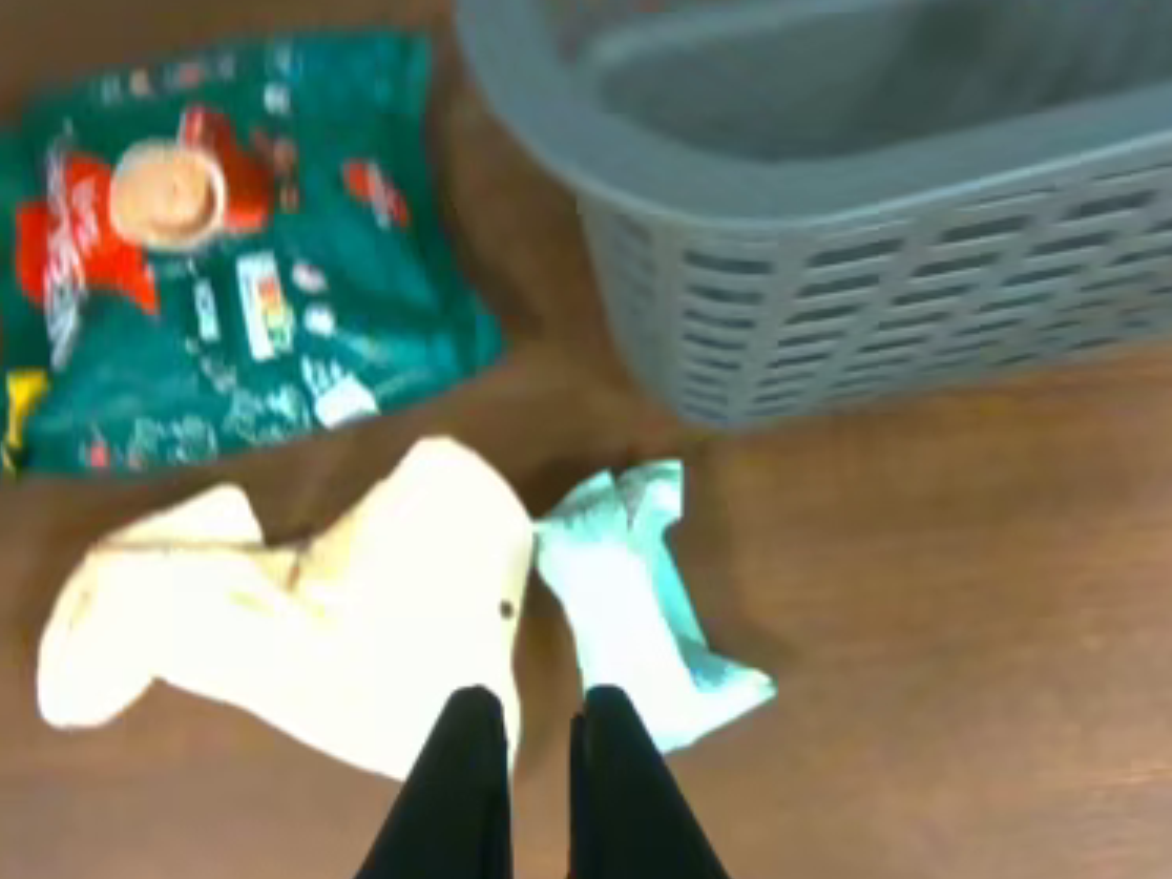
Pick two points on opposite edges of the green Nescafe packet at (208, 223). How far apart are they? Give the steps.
Actual size ≈ 19.2 cm
Opposite edges: (170, 61), (260, 445)
Size in the image = √((260 - 170)² + (445 - 61)²) = 394 px
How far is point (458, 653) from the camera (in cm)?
42.3
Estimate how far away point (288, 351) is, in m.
0.44
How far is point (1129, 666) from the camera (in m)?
0.44
